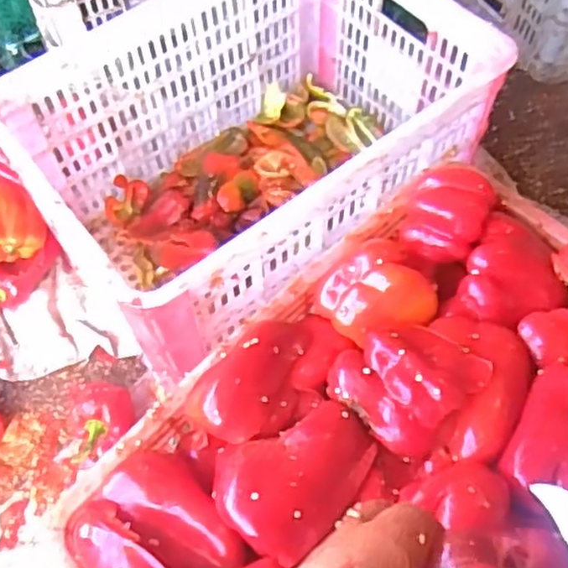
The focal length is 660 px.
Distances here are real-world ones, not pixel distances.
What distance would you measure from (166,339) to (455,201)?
310mm

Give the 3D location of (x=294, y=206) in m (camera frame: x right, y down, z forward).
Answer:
(0.011, -0.077, 0.657)

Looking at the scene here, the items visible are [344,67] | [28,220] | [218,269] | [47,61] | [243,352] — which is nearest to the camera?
[243,352]

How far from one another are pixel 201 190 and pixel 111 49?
9.09 inches

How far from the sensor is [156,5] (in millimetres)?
785

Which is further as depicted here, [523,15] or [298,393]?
[523,15]

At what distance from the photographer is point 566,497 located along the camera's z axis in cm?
33.0

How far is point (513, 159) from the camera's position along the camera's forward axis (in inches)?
39.95

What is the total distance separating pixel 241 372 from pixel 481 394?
0.603 feet

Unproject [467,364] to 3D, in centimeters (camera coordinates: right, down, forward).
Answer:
(13.9, 6.1, 50.7)

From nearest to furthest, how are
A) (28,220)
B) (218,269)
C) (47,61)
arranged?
(218,269) → (47,61) → (28,220)

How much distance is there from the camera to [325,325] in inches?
23.07

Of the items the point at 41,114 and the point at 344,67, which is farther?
the point at 344,67

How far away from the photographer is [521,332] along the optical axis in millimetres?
553

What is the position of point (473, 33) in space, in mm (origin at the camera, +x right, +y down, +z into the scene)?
(220, -291, 763)

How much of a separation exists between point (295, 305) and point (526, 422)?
0.699 feet

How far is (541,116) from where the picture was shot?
3.482ft

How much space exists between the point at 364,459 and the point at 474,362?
0.111 metres

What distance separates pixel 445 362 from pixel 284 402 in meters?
0.130

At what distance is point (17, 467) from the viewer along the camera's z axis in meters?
0.814

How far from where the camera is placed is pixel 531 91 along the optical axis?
3.543ft

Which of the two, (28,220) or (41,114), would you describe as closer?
(41,114)

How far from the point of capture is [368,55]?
0.935m
